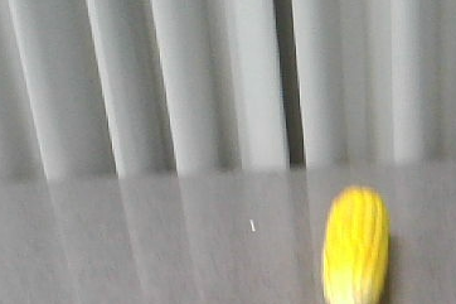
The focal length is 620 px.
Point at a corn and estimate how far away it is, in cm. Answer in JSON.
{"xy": [358, 228], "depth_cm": 46.8}
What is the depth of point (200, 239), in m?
0.605
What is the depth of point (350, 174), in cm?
75.5
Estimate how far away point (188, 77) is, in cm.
80.6
